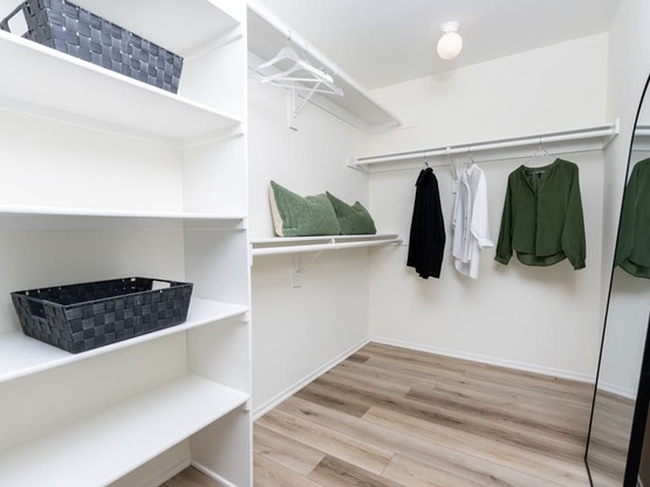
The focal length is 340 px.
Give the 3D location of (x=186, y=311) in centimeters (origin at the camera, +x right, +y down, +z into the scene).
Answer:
(-50, 25, 118)

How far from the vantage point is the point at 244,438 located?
1.37 metres

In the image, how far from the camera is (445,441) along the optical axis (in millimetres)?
1774

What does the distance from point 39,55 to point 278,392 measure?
2000mm

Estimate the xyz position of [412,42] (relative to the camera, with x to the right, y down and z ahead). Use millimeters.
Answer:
(591, -1368, 2326)

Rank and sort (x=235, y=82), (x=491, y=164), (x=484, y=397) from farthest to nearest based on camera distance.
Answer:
(x=491, y=164) > (x=484, y=397) > (x=235, y=82)

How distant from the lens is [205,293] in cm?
147

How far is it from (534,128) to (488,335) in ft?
5.30

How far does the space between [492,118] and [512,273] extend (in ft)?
3.95

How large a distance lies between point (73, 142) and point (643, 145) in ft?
7.27

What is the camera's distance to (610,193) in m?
2.16

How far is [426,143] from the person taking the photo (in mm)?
2928

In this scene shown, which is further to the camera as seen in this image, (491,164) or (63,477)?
(491,164)

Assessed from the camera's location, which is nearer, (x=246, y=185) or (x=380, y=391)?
(x=246, y=185)

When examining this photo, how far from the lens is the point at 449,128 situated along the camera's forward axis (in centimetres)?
283

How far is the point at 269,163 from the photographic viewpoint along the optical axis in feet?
6.69

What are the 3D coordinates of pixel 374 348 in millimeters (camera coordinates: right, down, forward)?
(440, 957, 3100)

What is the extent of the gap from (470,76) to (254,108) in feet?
6.03

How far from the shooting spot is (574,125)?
245 cm

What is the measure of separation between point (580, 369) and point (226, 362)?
2.51 m

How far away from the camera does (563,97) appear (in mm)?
2458

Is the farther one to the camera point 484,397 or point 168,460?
point 484,397

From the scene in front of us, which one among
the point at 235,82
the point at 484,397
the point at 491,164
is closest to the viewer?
the point at 235,82
